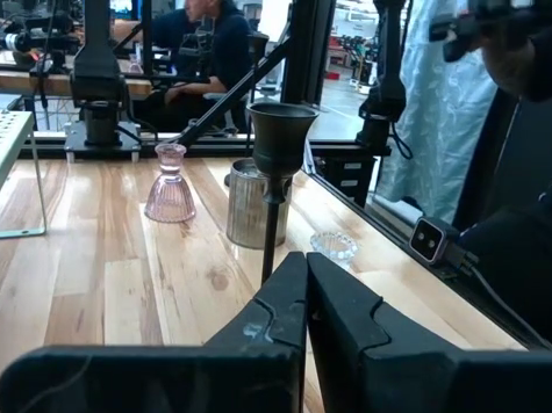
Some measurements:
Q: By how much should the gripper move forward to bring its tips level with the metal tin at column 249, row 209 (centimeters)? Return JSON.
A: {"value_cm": 33.1}
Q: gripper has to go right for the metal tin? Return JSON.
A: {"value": false}
